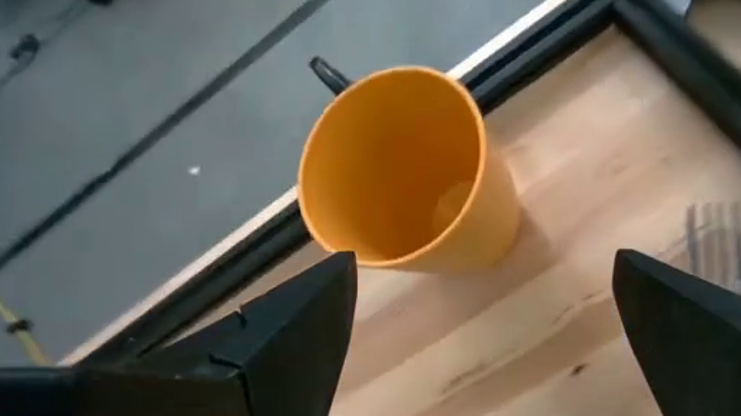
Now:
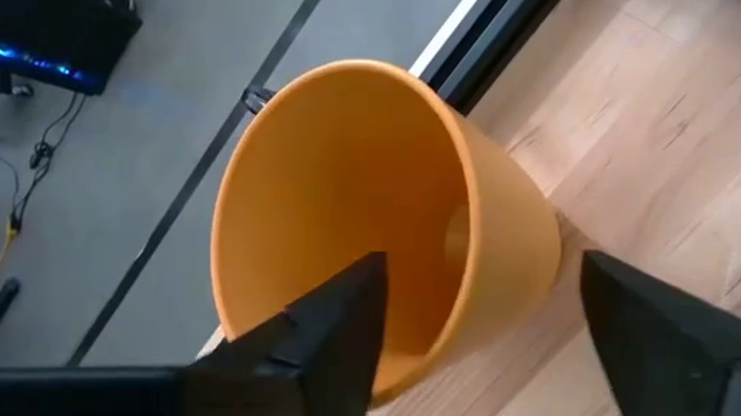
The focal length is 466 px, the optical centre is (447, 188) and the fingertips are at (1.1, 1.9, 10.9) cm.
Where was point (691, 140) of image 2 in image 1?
[621, 181]
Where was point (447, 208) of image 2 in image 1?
[445, 183]
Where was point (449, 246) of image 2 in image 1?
[438, 212]
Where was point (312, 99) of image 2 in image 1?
[390, 91]
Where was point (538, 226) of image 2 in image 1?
[507, 213]
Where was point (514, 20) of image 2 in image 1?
[525, 67]
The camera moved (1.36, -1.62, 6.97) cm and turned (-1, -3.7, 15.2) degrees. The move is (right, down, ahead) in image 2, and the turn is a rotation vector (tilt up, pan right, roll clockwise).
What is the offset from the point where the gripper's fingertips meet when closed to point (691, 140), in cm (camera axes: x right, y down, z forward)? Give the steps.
In image 1: (621, 181)
Lens distortion: small
Corrected for the turn = (621, 181) rotated by (1, 3.7, -15.2) degrees = (647, 122)
Parallax in x = 647 - 691 = -44 px
Pixels from centre = 647 - 447 = 200 px
Depth = (focal length × move right - pixels from centre × move ahead) / parallax = (466 × 1.36 - 200 × 6.97) / (-44) = (633.76 - 1394) / (-44) = -760.24 / (-44) = 17.3 cm
Right of the camera = (x - centre x) × depth / focal length = (691 - 447) × 17.3 / 466 = 9.1 cm
Down from the camera = (y - centre y) × depth / focal length = (140 - 188) × 17.3 / 466 = -1.8 cm
From the fingertips = (right, down, depth) - fingertips = (9.1, -1.8, 17.3) - (1.1, 1.9, 10.9) = (8.0, -3.7, 6.4) cm
Would the fingertips close on that exact spot? no
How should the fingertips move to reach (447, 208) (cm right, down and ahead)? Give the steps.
In image 1: (445, 183)
Lens distortion: small
Corrected for the turn = (445, 183) rotated by (1, 3.7, -15.2) degrees = (472, 172)
Parallax in y = 172 - 208 = -36 px
Pixels from centre = 172 - 188 = -16 px
Depth = (focal length × move down - pixels from centre × move ahead) / parallax = (466 × (-1.62) - (-16) × 6.97) / (-36) = (-754.92 - (-111.52)) / (-36) = -643.4 / (-36) = 17.9 cm
Right of the camera = (x - centre x) × depth / focal length = (447 - 447) × 17.9 / 466 = 0.0 cm
Down from the camera = (y - centre y) × depth / focal length = (208 - 188) × 17.9 / 466 = 0.8 cm
From the fingertips = (right, down, depth) - fingertips = (0.0, 0.8, 17.9) - (1.1, 1.9, 10.9) = (-1.1, -1.1, 7.0) cm
Would the fingertips close on that exact spot? no
